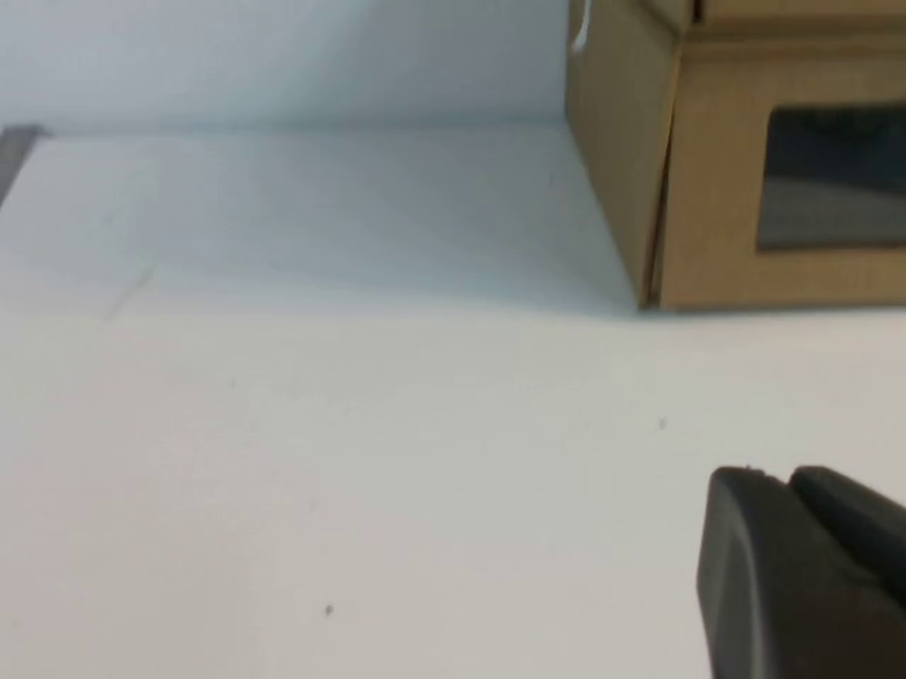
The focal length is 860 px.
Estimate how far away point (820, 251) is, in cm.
43.0
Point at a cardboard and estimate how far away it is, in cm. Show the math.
Position in the image: (656, 91)
Endpoints: (736, 37), (736, 307)
Size in the image = 307 - 37 = 270 px
Physical size ≈ 13.5 cm
Distance from the camera = focal length * physical size / size in the image = 860 * 13.5 / 270 = 43.0 cm
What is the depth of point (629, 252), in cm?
47.6
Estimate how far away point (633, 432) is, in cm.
37.1
